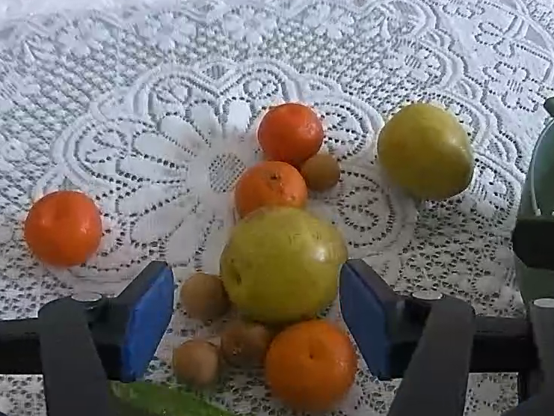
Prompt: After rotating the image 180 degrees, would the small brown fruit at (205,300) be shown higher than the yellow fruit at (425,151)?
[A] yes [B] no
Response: [A]

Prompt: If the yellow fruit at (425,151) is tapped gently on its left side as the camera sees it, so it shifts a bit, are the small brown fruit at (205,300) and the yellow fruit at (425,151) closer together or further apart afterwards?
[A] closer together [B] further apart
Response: [B]

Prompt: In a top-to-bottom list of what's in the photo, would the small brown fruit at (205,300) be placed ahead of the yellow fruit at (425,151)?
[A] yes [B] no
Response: [B]

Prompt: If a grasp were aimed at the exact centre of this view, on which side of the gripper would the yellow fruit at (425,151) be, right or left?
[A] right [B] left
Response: [A]

